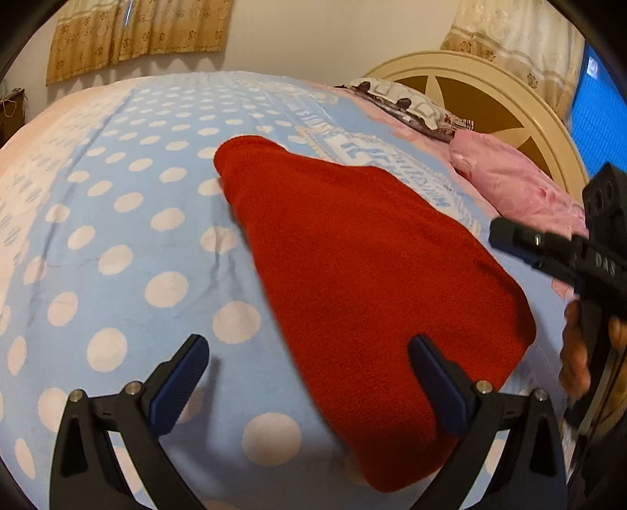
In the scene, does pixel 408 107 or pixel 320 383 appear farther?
pixel 408 107

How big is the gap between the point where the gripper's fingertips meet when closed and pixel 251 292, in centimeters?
4.7

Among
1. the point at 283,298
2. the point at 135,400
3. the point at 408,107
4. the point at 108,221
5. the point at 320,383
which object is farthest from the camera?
the point at 408,107

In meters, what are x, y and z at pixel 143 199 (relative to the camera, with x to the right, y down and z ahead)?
(-0.152, -0.063, 0.179)

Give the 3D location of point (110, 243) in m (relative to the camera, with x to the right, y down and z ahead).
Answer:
(-0.157, -0.019, 0.142)

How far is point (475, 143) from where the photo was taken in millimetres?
472

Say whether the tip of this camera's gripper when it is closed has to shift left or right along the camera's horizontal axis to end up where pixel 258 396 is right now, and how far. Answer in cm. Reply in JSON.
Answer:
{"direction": "left", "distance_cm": 2.5}

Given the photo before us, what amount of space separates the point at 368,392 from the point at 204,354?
7.7 centimetres

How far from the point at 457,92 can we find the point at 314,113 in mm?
946

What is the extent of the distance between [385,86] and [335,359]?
1195mm

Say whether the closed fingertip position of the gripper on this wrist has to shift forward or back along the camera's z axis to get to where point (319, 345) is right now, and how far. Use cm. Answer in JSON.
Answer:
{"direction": "back", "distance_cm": 2.0}

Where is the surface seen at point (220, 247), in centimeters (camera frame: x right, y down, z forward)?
(-6.5, -1.5, 17.1)

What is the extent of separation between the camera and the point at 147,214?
171mm

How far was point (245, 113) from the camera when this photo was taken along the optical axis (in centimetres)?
36.2

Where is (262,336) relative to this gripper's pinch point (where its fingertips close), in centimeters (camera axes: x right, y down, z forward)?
(-2.6, 0.6, 0.6)

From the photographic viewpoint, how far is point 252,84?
0.575 m

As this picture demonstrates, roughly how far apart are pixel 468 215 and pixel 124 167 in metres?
0.525

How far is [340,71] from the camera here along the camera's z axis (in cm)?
144.1

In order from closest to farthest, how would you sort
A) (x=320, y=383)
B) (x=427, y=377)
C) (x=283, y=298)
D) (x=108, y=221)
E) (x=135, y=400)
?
(x=135, y=400)
(x=427, y=377)
(x=320, y=383)
(x=283, y=298)
(x=108, y=221)

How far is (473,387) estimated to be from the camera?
61 mm

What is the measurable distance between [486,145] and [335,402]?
0.728 metres

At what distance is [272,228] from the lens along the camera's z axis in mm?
142

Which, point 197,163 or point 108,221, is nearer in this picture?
point 108,221

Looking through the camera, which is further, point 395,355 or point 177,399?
point 395,355

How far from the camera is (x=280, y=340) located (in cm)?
13.8

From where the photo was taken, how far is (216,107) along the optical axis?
0.366 meters

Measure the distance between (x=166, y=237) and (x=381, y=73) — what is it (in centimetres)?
167.1
